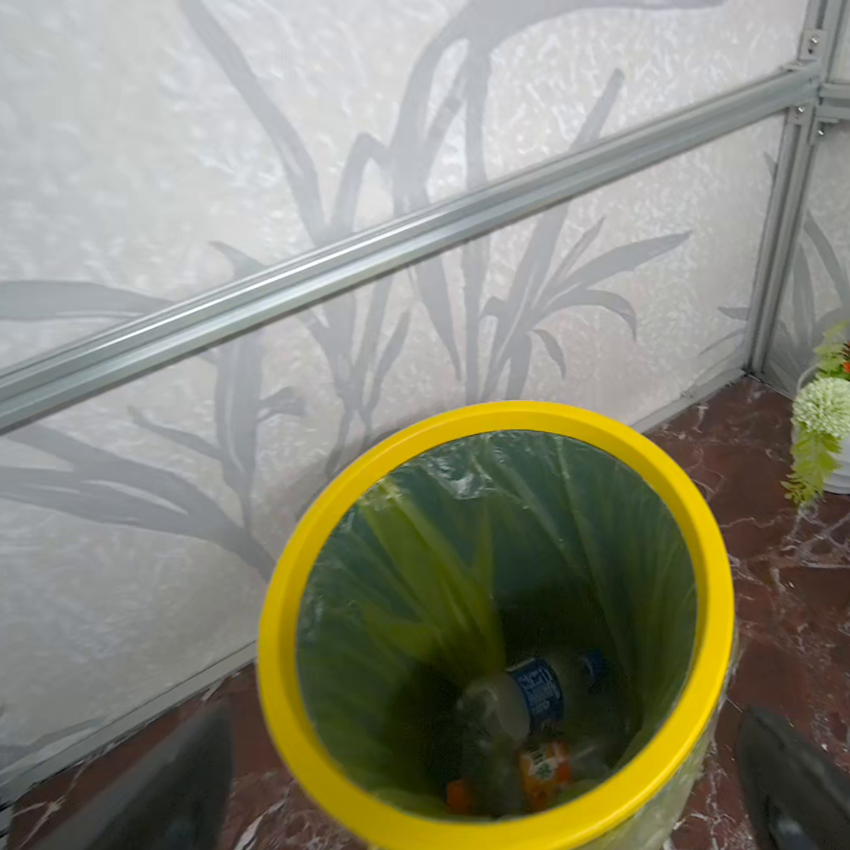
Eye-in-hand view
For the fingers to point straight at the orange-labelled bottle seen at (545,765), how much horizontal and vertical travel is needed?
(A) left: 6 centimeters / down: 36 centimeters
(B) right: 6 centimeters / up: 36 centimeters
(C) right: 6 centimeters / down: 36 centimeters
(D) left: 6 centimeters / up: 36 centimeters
(C) right: 6 centimeters / down: 36 centimeters
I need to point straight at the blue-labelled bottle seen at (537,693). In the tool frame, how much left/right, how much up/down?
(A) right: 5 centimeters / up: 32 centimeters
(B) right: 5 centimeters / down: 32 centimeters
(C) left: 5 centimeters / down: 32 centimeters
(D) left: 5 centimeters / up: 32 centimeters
(B) right: 5 centimeters / down: 32 centimeters
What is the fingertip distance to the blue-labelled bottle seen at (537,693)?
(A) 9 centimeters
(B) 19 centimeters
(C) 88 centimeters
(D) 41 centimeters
(D) 41 centimeters
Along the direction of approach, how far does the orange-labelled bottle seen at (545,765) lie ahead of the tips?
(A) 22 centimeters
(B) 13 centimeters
(A) 22 centimeters
